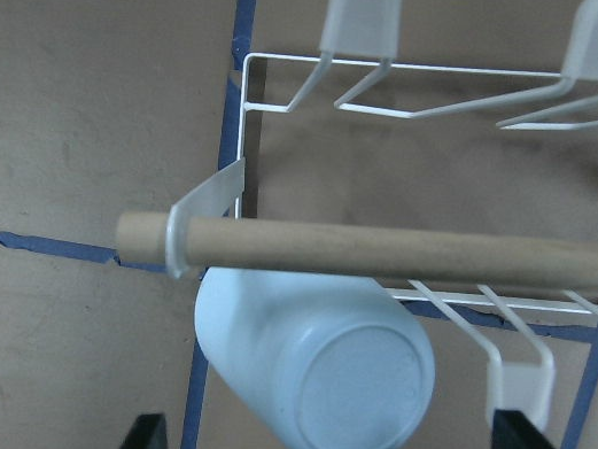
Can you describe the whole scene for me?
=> A white wire rack with several hooks stands on a brownish-grey surface marked with lines of tape. A round rod lies across the rack's hooks, and a pale blue, rounded cup-like object sits beneath it. Two dark gripper tips show at the bottom edge of the view.
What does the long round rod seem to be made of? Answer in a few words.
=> Light-coloured wood
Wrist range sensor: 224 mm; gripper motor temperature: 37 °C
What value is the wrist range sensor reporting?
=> The wrist range sensor is reporting 224 mm.
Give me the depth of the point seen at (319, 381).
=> 6.1 inches
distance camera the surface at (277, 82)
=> 11.5 inches
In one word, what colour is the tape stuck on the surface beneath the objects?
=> Blue
